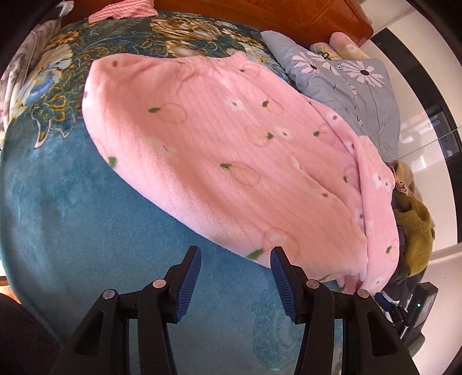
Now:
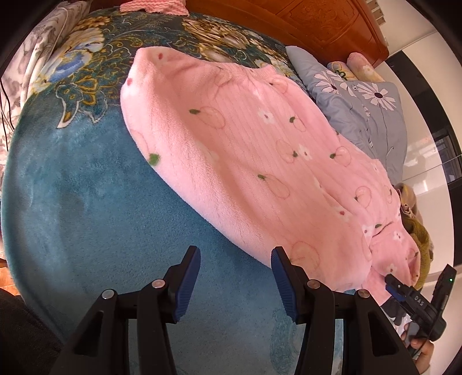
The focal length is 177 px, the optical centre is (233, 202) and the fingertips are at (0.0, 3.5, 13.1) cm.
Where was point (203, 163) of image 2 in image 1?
[154, 158]
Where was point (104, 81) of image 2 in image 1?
[72, 96]
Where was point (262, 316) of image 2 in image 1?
[240, 310]
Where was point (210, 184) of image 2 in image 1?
[162, 177]
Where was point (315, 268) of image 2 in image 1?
[295, 257]
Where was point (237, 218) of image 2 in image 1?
[193, 208]
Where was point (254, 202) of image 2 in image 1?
[217, 191]
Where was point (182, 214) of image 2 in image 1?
[145, 213]
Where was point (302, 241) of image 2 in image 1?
[277, 228]
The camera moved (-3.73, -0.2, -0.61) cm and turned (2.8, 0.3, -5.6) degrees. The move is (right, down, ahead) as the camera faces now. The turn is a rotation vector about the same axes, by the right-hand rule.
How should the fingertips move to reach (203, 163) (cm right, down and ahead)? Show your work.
In image 1: (154, 158)
Lens distortion: too large to triangulate
Estimated depth ≈ 13.8 cm
Right of the camera = (x − centre x) × depth / focal length = (203 − 233) × 13.8 / 177 = -2.3 cm
Down from the camera = (y − centre y) × depth / focal length = (163 − 202) × 13.8 / 177 = -3.0 cm
From the fingertips = (right, down, depth) − fingertips = (-2.3, -3.0, 13.8) − (0.0, 3.5, 13.1) = (-2.3, -6.5, 0.7) cm
Between the fingers? no
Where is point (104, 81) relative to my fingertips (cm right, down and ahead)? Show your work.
In image 1: (72, 96)
Lens distortion: too large to triangulate
Estimated depth ≈ 13.7 cm
Right of the camera ≈ -16.2 cm
Down from the camera ≈ -15.2 cm
From the fingertips = (right, down, depth) − fingertips = (-16.2, -15.2, 13.7) − (0.0, 3.5, 13.1) = (-16.2, -18.7, 0.6) cm
Between the fingers? no
